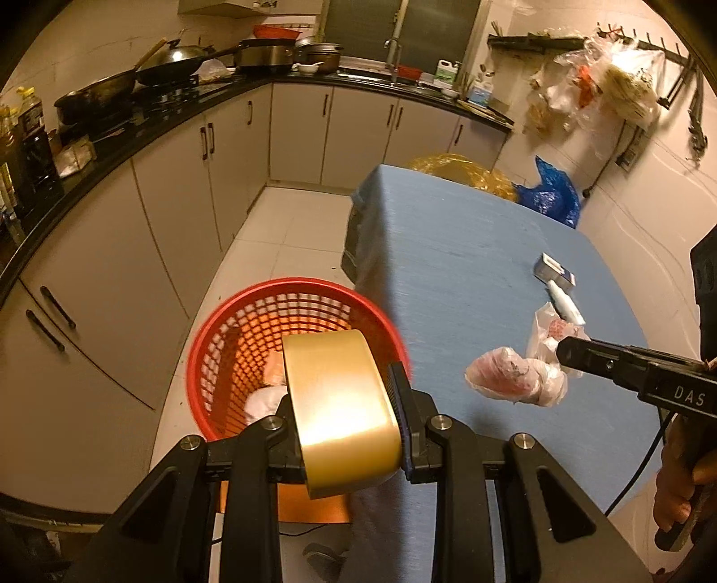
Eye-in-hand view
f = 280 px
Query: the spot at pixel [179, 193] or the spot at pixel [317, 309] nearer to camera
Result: The spot at pixel [317, 309].
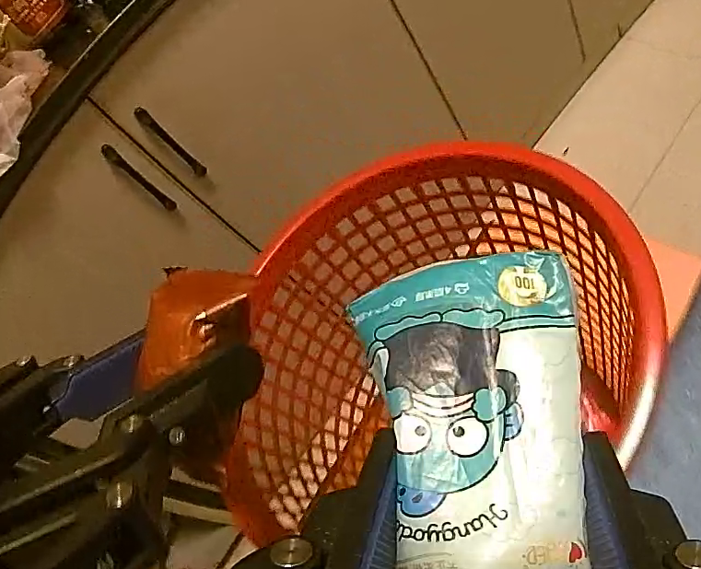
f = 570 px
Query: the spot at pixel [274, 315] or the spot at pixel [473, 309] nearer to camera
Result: The spot at pixel [473, 309].
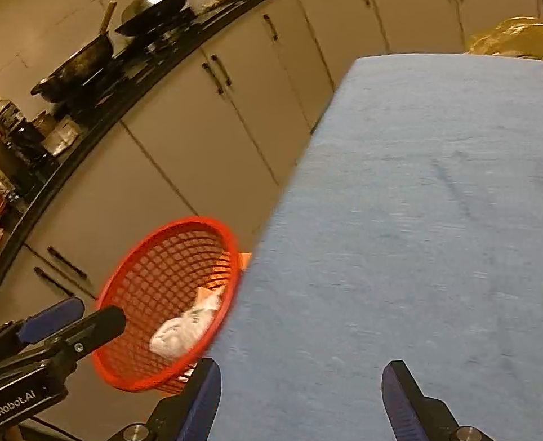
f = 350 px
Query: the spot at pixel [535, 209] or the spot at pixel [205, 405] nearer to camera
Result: The spot at pixel [205, 405].
